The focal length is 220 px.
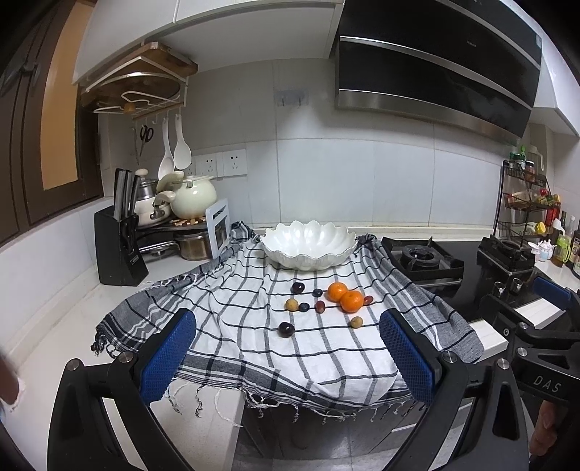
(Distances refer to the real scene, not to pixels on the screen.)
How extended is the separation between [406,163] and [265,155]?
511 mm

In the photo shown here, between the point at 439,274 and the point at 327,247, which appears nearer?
the point at 439,274

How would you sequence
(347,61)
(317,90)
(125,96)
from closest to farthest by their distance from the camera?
(125,96), (347,61), (317,90)

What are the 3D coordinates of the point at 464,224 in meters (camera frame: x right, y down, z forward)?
(0.785, -0.096, 0.755)

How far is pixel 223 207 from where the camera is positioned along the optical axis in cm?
71.1

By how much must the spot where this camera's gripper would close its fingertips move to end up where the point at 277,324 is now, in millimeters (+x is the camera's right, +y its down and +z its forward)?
(-19, 115, 277)

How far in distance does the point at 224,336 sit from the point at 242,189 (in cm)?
54.2

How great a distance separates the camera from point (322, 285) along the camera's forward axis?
529 millimetres

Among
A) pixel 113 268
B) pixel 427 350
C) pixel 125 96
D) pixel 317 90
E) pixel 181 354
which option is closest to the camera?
pixel 427 350

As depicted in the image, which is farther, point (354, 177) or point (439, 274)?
point (354, 177)

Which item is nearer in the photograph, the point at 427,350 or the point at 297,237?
the point at 427,350

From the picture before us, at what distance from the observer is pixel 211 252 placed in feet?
2.269

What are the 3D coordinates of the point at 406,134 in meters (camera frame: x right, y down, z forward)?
(0.430, -0.401, 0.645)

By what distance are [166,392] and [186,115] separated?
837mm

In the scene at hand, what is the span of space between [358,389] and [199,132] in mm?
862

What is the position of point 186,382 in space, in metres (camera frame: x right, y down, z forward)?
(-0.159, 0.214, 0.277)

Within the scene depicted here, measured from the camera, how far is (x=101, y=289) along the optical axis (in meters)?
0.508

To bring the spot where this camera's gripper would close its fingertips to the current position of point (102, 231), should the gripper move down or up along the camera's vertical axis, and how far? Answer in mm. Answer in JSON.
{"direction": "up", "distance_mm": 75}

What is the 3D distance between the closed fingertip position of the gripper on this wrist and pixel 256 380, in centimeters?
23.2

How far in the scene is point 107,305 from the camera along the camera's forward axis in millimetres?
442

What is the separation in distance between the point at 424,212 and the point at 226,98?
854 millimetres

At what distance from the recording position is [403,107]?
521 mm

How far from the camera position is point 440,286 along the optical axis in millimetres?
466

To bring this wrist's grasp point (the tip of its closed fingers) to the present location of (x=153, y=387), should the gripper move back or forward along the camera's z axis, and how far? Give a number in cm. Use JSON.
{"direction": "back", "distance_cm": 6.8}

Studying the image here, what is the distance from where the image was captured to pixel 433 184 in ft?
2.318

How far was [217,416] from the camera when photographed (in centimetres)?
22.8

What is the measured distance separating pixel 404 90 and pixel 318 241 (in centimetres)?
58.0
